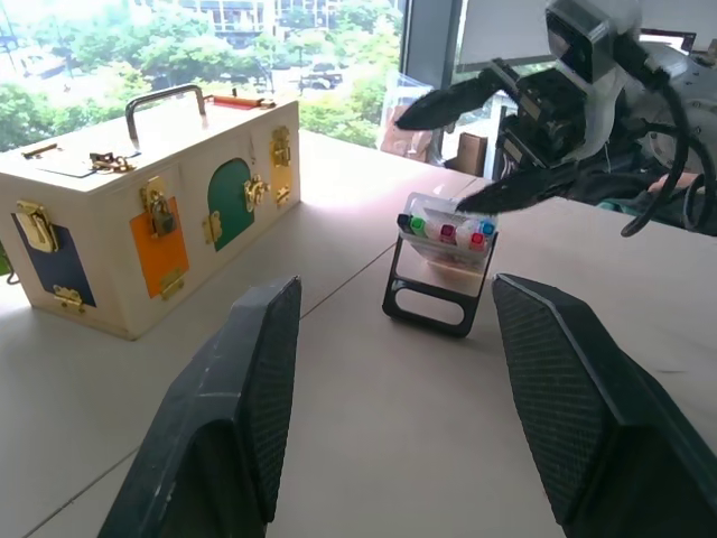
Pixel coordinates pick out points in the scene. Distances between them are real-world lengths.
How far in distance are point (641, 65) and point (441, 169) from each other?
45.8cm

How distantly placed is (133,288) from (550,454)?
329 millimetres

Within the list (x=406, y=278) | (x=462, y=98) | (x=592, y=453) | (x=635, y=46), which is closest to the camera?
(x=592, y=453)

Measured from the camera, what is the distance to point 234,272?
43.0cm

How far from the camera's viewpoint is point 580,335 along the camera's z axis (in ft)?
0.227

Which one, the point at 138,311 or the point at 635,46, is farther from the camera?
the point at 138,311

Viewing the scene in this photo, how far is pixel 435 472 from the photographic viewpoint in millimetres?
259

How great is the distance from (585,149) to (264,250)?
0.316 metres

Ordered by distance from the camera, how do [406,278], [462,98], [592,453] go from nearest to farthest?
[592,453], [462,98], [406,278]

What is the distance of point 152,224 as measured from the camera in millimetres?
336

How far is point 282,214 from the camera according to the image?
0.532 metres

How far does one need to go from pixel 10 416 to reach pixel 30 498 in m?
0.071

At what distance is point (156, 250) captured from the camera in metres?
0.345

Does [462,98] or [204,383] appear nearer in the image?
[204,383]

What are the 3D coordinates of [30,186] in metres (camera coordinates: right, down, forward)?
(-0.221, -0.056, 0.294)

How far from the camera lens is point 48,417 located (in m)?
0.285

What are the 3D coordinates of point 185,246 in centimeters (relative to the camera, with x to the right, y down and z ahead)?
(-14.8, -2.0, 37.7)

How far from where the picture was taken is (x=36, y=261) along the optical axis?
13.28 inches

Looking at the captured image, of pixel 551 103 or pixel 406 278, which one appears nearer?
pixel 551 103

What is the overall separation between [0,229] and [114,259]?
10.7 cm

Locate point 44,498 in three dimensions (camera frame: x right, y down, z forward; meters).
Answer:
(-0.174, 0.127, 0.241)

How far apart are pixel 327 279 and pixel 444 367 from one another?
5.79 inches

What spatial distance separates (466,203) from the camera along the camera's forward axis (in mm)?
293
